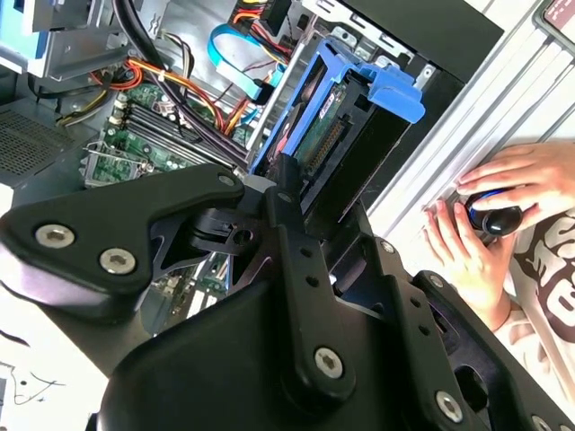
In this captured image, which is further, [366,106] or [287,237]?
[366,106]

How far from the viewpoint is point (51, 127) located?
15.18 inches

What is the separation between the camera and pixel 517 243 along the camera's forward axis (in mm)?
648

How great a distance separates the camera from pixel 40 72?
0.797 feet

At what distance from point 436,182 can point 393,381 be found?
42.4 centimetres

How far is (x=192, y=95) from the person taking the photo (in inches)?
15.60

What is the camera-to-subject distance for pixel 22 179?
0.307m

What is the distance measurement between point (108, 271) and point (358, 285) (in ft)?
0.263

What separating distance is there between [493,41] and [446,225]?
0.936 feet

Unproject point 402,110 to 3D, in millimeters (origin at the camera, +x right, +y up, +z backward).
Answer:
(38, 33, -115)

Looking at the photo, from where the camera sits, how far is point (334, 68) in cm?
14.0

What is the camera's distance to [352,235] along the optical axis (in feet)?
0.442

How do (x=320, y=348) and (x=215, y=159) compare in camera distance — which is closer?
(x=320, y=348)

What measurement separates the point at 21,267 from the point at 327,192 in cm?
10.0

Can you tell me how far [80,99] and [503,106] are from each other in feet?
1.588

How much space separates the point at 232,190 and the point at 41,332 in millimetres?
62

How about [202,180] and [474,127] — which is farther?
[474,127]

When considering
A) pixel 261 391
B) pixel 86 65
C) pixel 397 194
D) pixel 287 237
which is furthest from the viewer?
pixel 397 194

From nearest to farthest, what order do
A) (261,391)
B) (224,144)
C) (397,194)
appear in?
1. (261,391)
2. (224,144)
3. (397,194)

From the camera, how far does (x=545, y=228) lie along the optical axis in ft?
1.991

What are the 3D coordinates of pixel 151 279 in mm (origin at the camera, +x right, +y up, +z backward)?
(-26, -13, -69)

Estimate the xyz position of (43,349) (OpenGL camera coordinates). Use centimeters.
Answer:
(-4.5, -2.5, -6.5)

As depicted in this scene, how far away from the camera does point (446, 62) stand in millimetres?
220
